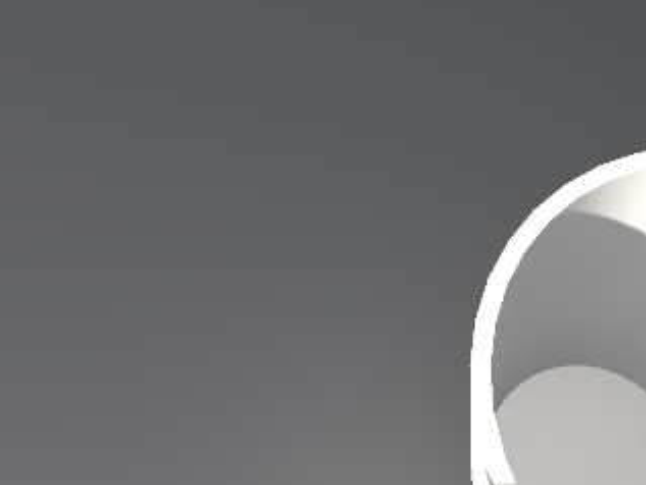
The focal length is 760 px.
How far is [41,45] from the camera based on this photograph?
250mm

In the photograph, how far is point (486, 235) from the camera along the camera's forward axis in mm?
217

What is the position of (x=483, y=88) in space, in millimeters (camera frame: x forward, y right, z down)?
(238, 51, -48)

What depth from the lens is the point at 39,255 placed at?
0.723 feet

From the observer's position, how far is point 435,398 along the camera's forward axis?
7.81 inches

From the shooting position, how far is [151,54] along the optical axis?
0.25 meters

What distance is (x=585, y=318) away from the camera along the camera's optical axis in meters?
0.17

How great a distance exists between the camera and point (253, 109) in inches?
9.36

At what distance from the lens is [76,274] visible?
0.22 metres

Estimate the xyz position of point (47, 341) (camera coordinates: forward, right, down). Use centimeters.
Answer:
(21.0, -7.3, 2.7)

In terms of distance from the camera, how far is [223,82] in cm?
24.2
